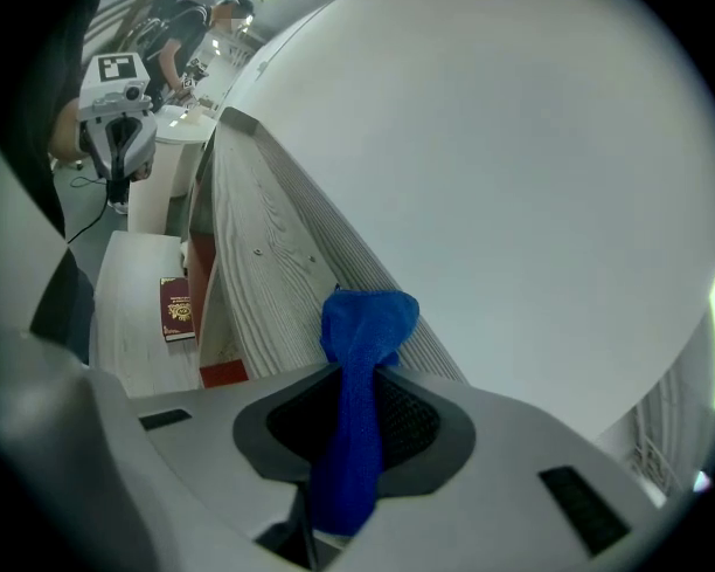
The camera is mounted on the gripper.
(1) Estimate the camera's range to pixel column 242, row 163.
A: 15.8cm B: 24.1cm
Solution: B
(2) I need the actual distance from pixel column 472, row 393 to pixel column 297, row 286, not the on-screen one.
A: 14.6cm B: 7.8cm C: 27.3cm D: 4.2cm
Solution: A
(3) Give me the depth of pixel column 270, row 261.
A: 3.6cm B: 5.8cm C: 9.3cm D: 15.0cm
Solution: D
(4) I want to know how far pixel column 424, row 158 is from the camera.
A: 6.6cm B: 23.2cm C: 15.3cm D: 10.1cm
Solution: C
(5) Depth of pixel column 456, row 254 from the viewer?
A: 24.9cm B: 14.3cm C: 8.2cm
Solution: B
